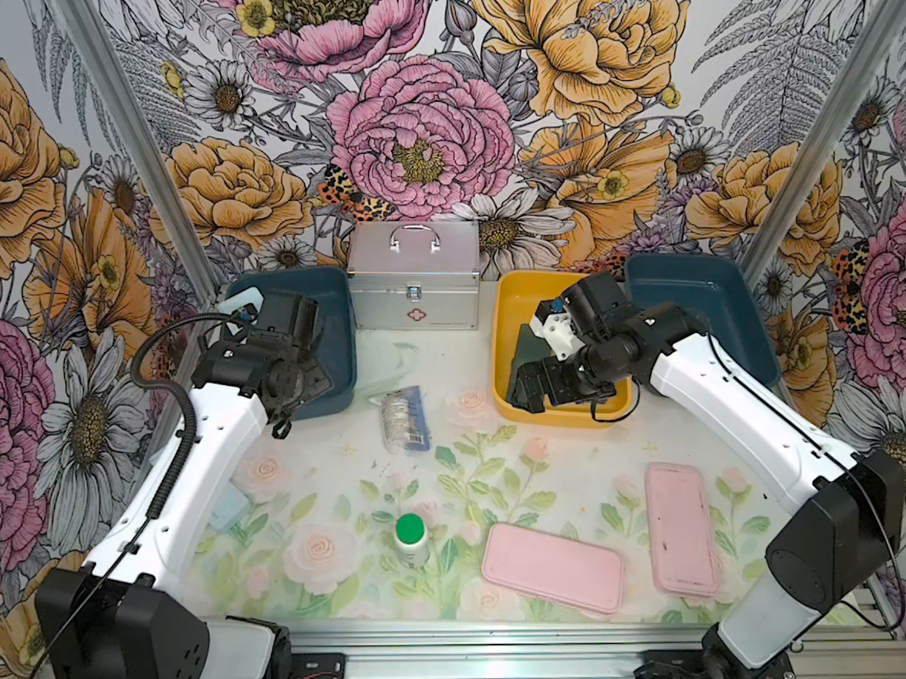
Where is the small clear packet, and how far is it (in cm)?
(404, 426), 98.4 cm
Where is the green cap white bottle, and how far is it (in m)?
(411, 533), 0.791 m
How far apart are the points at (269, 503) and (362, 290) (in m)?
0.418
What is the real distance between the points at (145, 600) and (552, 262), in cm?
100.9
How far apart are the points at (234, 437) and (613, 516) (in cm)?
64.5
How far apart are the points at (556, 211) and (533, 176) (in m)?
0.094
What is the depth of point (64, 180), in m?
0.812
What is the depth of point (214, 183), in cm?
107.8
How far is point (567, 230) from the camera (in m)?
1.169
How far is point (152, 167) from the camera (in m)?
1.014
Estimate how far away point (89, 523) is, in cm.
86.6
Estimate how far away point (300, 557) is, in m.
0.867
